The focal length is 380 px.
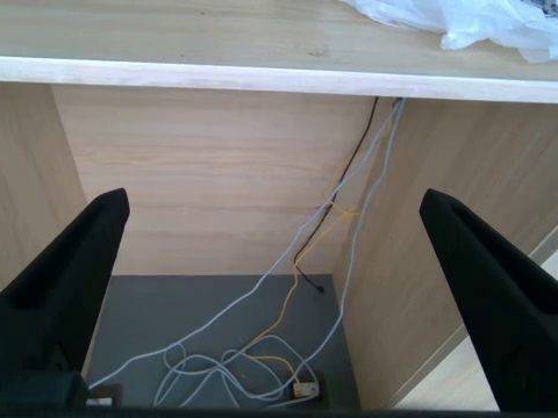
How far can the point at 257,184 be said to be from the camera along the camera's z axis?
40.34 inches

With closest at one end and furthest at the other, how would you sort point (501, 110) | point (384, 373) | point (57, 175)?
point (501, 110)
point (57, 175)
point (384, 373)

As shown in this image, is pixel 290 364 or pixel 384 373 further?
pixel 290 364

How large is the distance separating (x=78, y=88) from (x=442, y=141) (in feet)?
2.40

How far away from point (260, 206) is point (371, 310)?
402 millimetres

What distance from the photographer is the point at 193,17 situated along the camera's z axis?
0.35 metres

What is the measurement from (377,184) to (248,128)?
0.35 metres

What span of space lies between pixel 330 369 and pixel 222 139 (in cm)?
72.5

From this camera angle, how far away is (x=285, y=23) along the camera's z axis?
1.187ft

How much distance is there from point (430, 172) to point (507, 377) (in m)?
0.72

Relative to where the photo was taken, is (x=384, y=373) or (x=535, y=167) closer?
(x=535, y=167)

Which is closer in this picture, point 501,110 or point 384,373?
point 501,110

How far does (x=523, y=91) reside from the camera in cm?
30.6

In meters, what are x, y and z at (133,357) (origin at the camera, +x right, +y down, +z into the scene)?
(-0.416, 0.425, 1.077)

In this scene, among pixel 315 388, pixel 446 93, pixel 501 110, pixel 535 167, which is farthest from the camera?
pixel 315 388

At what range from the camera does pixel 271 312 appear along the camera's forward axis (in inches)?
47.78

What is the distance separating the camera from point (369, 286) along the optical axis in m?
1.03

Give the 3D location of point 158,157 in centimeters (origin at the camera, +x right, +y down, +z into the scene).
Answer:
(-29.2, -12.6, 93.2)

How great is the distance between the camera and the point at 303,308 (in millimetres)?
1238

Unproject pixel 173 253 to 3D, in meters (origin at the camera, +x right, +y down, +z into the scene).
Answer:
(-0.326, 0.141, 1.192)

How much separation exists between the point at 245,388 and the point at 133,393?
1.008 ft

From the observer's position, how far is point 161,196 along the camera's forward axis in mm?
1023

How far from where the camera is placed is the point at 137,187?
3.256ft
